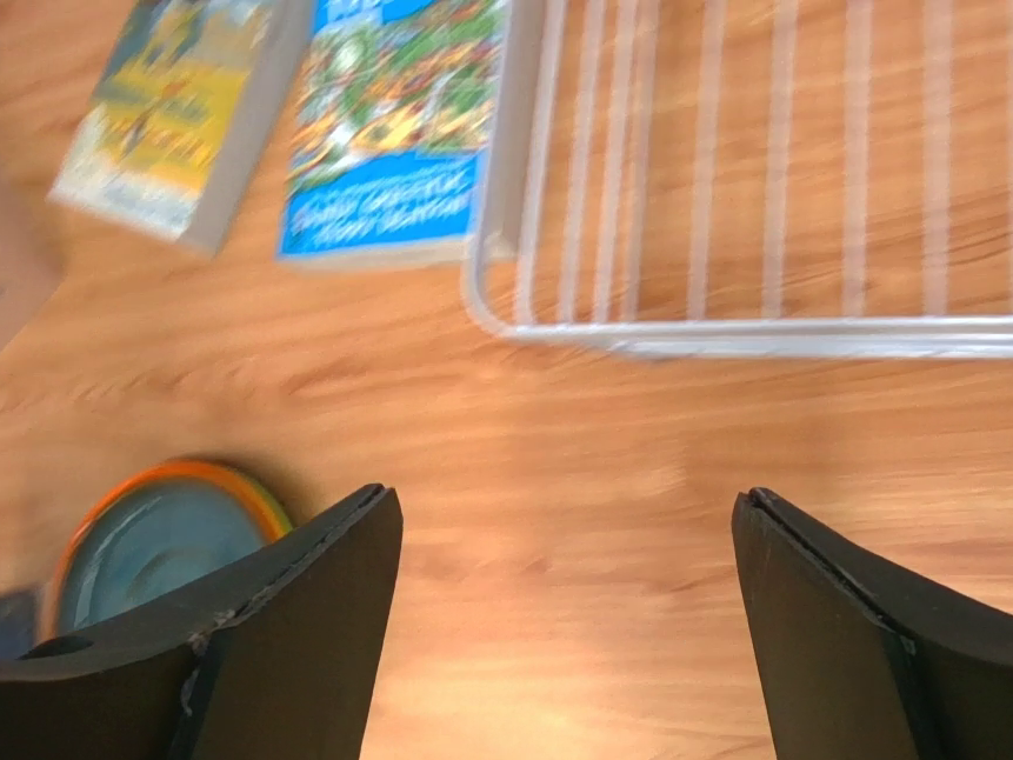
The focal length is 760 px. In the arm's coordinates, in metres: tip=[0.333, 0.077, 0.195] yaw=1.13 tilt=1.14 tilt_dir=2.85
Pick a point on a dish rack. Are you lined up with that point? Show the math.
Dish rack: at (888, 186)
Going straight down, the gripper lands at: (707, 556)
Gap right in the picture ≈ 0.085 m
Gap up in the picture ≈ 0.152 m
Picture right, in the arm's axes = (cos(yaw), sin(yaw)) = (cos(1.13), sin(1.13)) = (0.427, 0.904)
Picture up, in the arm's axes = (-sin(yaw), cos(yaw)) = (-0.904, 0.427)
Move = gap right * picture right + gap up * picture up = 0.085 * (0.427, 0.904) + 0.152 * (-0.904, 0.427) = (-0.101, 0.142) m
Target = tip + move = (0.333, 0.077) + (-0.101, 0.142) = (0.232, 0.219) m
Distance to move = sqrt((-0.101)^2 + 0.142^2) = 0.174 m
Lined up (within 0.02 m)? 0.174 >= 0.02, so no
